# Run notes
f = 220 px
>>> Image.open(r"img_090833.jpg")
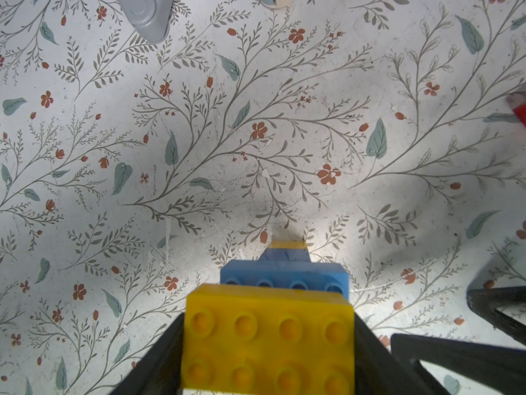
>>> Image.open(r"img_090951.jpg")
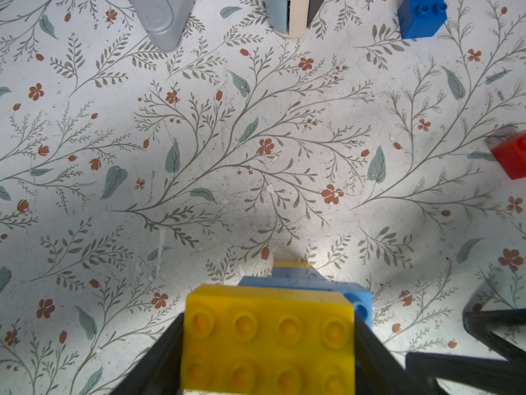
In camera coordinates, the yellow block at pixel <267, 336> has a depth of 7.9 cm.
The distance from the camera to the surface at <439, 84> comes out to 21.7 cm.
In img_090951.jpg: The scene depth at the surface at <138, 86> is 22.7 cm.
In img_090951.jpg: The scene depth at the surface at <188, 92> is 22.4 cm.
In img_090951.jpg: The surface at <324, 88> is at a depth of 22.1 cm.
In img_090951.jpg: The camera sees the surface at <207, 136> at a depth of 21.8 cm.
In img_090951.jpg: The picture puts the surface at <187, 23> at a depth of 23.4 cm.
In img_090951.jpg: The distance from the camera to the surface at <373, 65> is 22.2 cm.
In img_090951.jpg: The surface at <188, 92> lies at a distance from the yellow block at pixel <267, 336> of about 21.9 cm.
